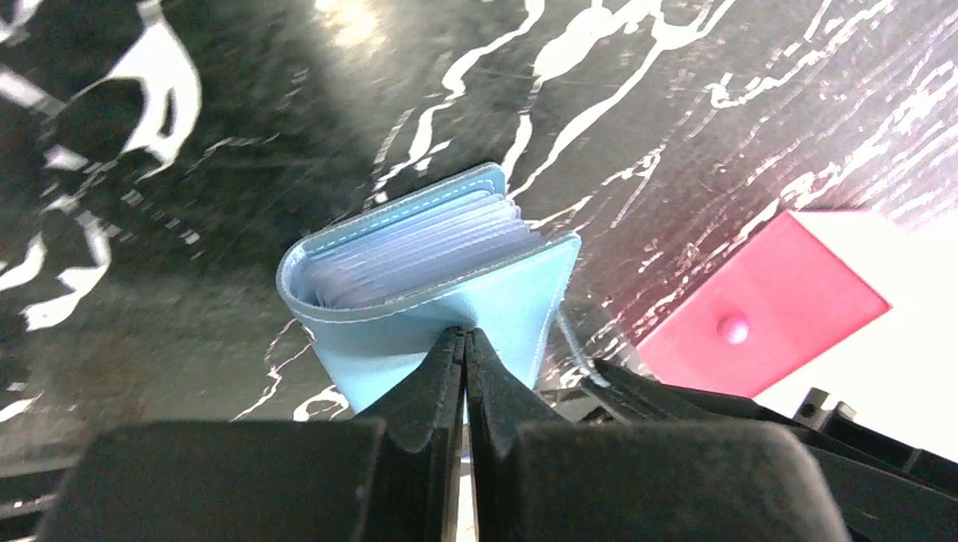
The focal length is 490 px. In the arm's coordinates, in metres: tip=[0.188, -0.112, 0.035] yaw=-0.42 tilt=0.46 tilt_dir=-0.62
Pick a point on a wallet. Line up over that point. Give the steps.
Wallet: at (437, 262)
Going straight down, the gripper lands at: (427, 268)
Error right in the picture ≈ -0.004 m
Error up in the picture ≈ 0.032 m
Picture right, in the arm's axes = (cos(yaw), sin(yaw)) = (cos(-0.42), sin(-0.42)) = (0.913, -0.408)
Picture up, in the arm's axes = (-sin(yaw), cos(yaw)) = (0.408, 0.913)
Move = error right × picture right + error up × picture up = -0.004 × (0.913, -0.408) + 0.032 × (0.408, 0.913) = (0.009, 0.031) m
Goal = tip + move = (0.188, -0.112) + (0.009, 0.031) = (0.197, -0.081) m
Length of the move = √(0.009² + 0.031²) = 0.032 m
Lined up to begin with (within 0.02 m)? 0.032 ≥ 0.02, so no
